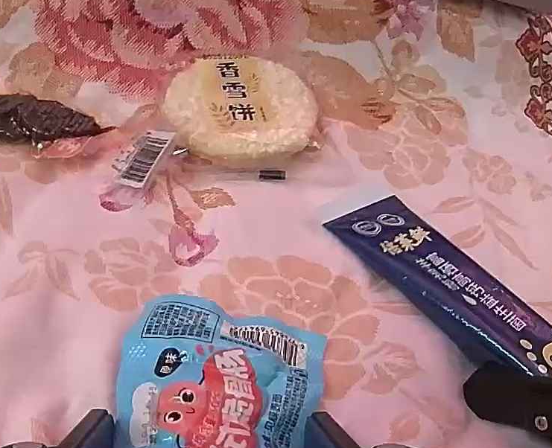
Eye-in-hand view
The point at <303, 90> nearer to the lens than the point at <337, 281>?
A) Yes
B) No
B
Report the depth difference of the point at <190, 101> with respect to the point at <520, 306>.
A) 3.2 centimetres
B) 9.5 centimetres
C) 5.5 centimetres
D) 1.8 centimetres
C
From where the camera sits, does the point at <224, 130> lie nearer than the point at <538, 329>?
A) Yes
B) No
B
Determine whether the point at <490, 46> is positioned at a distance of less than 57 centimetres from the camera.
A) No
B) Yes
B
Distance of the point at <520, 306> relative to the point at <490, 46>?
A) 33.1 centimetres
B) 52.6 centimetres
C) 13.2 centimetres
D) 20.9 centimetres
D
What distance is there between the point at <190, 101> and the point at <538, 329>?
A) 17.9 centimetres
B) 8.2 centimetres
A
